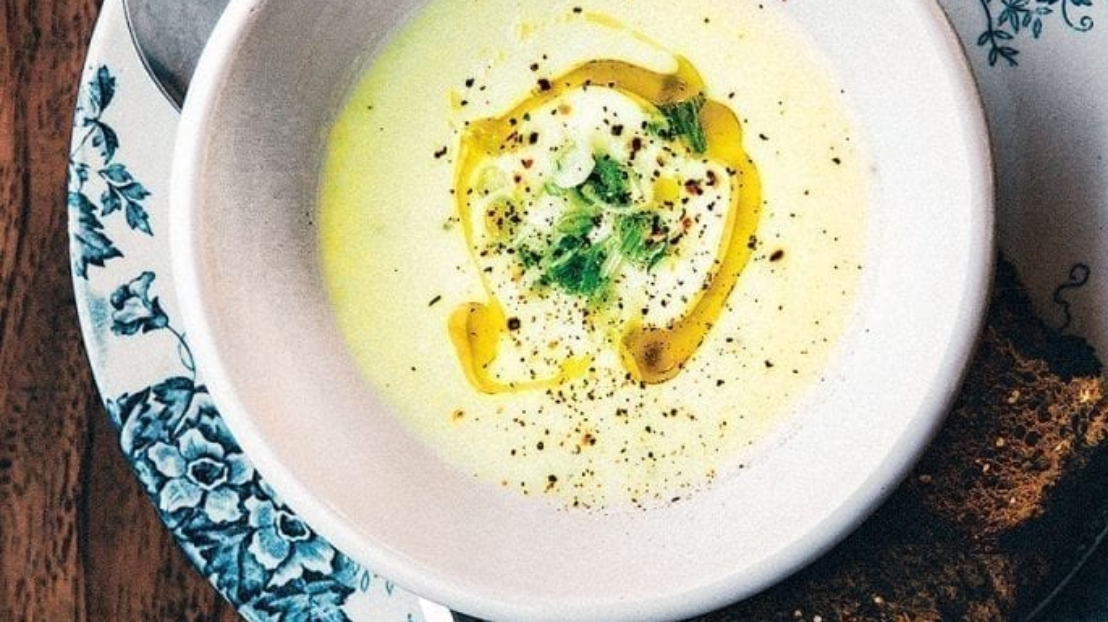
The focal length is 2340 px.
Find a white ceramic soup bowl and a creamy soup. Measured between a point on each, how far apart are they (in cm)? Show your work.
White ceramic soup bowl: pixel (364, 8), depth ≈ 50.7 cm
Creamy soup: pixel (596, 222), depth ≈ 51.9 cm
Difference in the image plane ≈ 6.8 cm
Depth difference = 51.9 − 50.7 = 1.2 cm
Total distance = √(difference in the image plane² + depth difference²) = √(6.8² + 1.2²) = 6.9 cm
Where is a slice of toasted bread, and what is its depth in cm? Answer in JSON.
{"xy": [903, 572], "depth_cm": 49.4}
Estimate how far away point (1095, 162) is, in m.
0.488
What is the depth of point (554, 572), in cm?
49.6
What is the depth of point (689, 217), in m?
0.517
